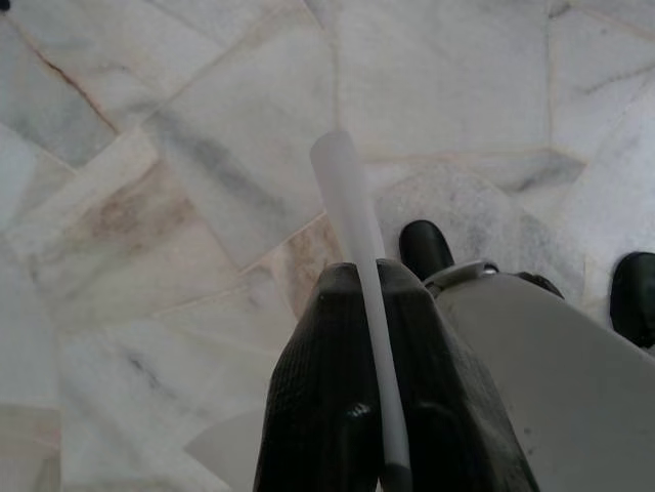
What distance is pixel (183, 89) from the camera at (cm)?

Close to 69.3 cm.

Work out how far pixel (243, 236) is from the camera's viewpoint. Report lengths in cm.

It's about 68.0 cm away.

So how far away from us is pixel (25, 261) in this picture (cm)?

Looks like 75.6 cm.

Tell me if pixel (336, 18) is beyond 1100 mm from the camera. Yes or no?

no

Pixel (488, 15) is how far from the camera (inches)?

Estimated at 24.2 in.

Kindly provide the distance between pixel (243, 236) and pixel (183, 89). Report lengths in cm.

I get 26.7 cm.

